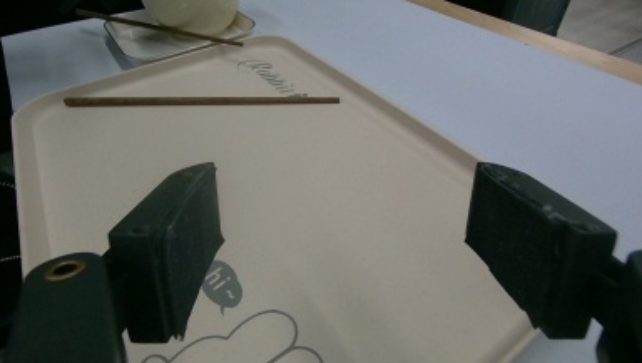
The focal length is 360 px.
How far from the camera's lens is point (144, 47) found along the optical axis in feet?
1.38

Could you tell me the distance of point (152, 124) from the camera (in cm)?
30.8

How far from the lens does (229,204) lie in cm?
23.9

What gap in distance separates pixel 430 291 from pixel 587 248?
0.422 ft

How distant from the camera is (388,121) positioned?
298mm

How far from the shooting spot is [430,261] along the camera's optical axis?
201 millimetres

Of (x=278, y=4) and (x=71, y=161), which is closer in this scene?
(x=71, y=161)

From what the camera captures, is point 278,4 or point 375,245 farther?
point 278,4

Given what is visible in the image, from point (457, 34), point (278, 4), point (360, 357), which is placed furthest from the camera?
point (278, 4)

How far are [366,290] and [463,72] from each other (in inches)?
10.71

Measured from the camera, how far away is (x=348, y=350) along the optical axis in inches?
6.61

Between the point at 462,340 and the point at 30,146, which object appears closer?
the point at 462,340

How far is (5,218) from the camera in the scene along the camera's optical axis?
0.26 metres

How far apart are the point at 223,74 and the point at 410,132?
0.20 meters

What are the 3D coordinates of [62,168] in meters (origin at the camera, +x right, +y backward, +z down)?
(-0.193, -0.272, -0.010)

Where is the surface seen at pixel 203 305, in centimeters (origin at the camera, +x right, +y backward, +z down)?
(-6.0, -18.7, 6.3)

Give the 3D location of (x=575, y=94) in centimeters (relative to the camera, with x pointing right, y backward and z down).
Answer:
(23.6, -33.1, -8.1)

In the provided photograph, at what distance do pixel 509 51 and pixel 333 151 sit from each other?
268mm

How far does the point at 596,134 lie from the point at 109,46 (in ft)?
1.70

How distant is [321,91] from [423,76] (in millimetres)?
108

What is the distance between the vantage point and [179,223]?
74 millimetres

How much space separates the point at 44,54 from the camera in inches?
16.76

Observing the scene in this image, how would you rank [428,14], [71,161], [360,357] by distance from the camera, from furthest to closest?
[428,14] → [71,161] → [360,357]
